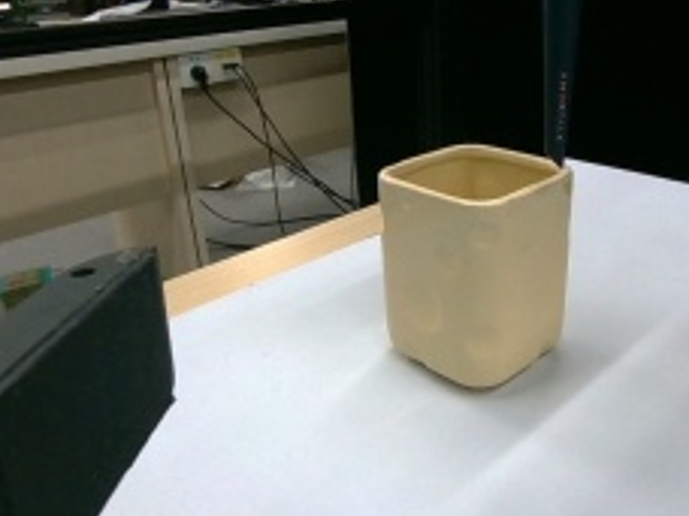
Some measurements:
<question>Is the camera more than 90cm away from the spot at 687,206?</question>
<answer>No.</answer>
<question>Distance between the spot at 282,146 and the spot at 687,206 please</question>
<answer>131.6cm.</answer>
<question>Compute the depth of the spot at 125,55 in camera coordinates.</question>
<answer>133.5cm.</answer>
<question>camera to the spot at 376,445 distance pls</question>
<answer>31.6cm.</answer>
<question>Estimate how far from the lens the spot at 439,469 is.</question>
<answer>29.6cm.</answer>
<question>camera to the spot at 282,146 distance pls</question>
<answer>175.8cm.</answer>
